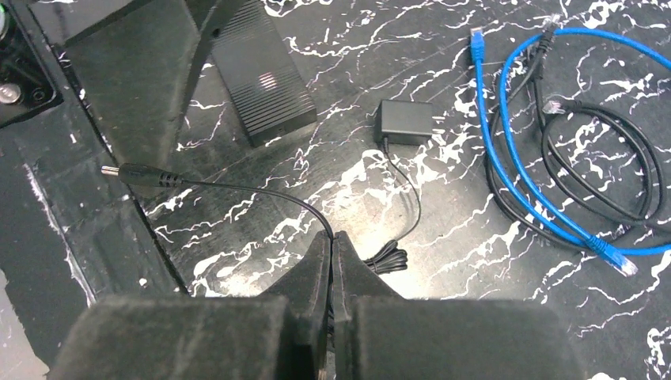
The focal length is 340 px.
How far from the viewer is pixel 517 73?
0.36 metres

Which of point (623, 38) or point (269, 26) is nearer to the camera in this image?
point (269, 26)

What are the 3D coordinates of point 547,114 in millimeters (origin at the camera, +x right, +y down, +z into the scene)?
(216, -81, 348)

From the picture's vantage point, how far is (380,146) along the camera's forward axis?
0.34m

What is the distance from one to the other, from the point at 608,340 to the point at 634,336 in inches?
1.05

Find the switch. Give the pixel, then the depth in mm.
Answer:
(264, 79), 311 mm

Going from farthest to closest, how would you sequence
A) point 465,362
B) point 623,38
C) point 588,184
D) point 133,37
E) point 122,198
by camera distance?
point 623,38 → point 588,184 → point 122,198 → point 133,37 → point 465,362

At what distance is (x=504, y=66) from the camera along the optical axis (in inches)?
13.75

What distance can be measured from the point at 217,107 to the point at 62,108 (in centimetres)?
14.4

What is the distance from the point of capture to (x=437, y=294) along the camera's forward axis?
1.021 feet

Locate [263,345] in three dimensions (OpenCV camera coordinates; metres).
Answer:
(-0.007, 0.014, 0.032)

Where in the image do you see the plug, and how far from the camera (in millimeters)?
(130,173), 159 millimeters

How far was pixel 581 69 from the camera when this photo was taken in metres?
0.37

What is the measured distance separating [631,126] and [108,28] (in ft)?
1.51

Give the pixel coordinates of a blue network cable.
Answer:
(513, 153)

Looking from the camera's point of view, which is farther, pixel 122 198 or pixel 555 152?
pixel 555 152

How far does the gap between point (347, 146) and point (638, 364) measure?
0.34 m

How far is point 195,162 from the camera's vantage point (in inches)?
12.52

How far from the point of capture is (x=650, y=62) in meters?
0.38

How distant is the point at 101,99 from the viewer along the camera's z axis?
0.497 ft
